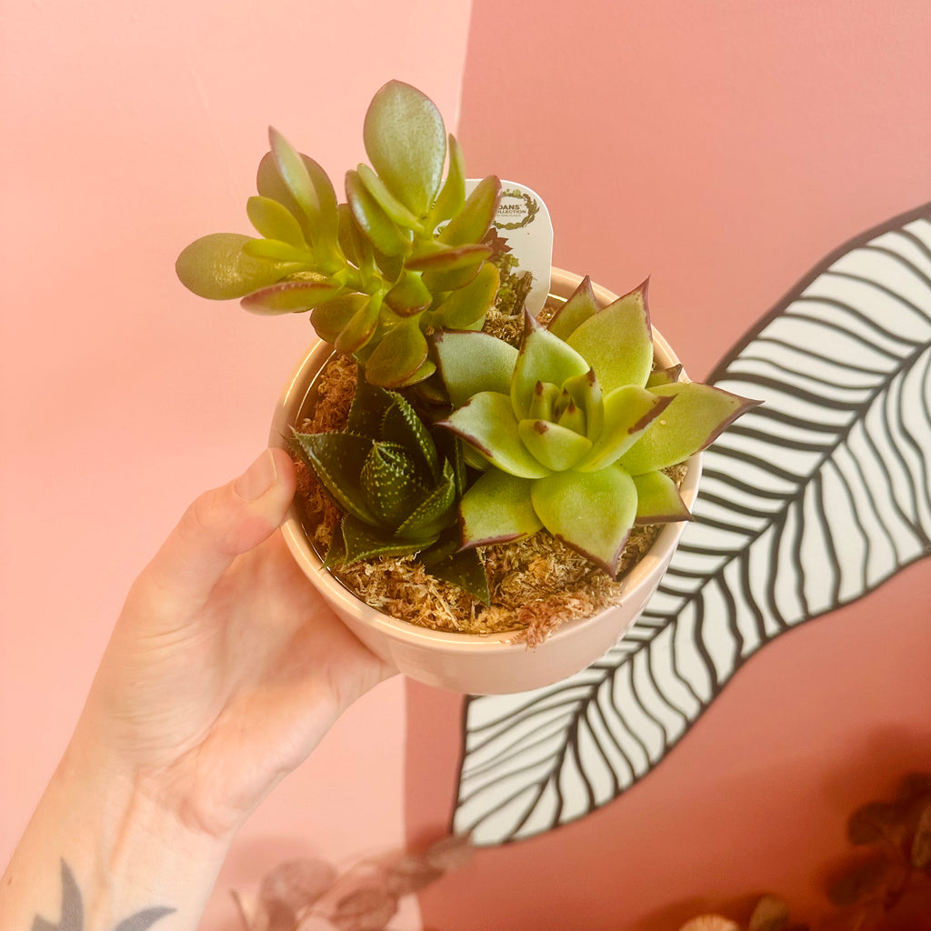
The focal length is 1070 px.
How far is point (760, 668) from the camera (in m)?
0.452
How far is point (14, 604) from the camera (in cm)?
43.2
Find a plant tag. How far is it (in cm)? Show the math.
Location: (522, 238)
Opposite edges: (506, 181), (541, 309)
Apparent size = √((541 - 506)² + (309 - 181)²) = 133 px
Actual size ≈ 3.8 cm
Depth = focal length × actual size / apparent size = 1070 × 3.8 / 133 = 30.6 cm
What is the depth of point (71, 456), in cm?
42.6
